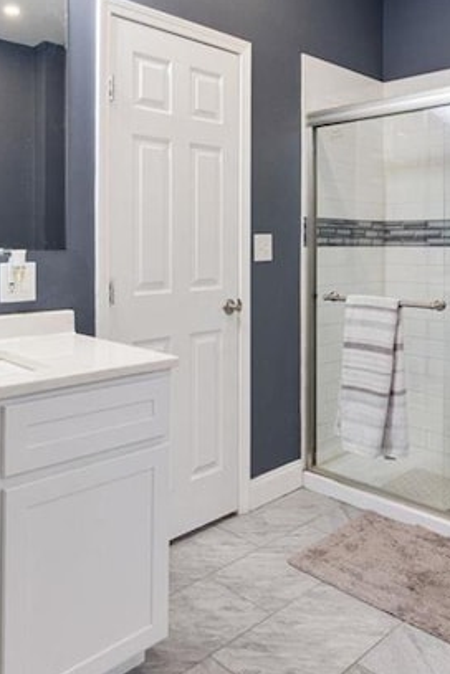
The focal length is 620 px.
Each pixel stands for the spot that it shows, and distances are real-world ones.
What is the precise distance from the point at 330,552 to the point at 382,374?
77 centimetres

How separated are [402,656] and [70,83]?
1.99m

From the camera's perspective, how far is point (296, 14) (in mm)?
2744

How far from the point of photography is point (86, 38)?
1.94m

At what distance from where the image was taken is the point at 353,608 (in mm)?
2144

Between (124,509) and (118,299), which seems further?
(118,299)

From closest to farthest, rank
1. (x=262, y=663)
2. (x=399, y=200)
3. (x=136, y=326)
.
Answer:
(x=262, y=663) < (x=136, y=326) < (x=399, y=200)

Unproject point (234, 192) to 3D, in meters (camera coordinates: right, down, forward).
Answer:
(0.03, -0.62, 2.54)

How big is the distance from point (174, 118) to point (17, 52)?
0.66 meters

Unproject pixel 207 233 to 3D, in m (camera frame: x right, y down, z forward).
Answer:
(-0.08, -0.44, 2.46)

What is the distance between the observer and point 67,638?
4.93ft

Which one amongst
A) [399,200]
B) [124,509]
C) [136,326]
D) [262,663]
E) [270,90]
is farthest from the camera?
[399,200]

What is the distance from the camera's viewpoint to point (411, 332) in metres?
3.12

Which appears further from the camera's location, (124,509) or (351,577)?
(351,577)

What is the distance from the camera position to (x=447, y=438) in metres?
3.08

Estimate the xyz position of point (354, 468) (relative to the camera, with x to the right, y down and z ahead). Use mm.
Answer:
(589, 576, 3066)

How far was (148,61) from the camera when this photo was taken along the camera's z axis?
214 centimetres

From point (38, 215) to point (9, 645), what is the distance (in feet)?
3.84

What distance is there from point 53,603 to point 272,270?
1725 millimetres

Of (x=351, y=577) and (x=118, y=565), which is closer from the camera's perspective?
(x=118, y=565)

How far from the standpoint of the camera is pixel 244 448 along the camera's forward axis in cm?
275

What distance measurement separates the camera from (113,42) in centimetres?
202

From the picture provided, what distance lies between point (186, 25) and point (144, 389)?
1479 mm
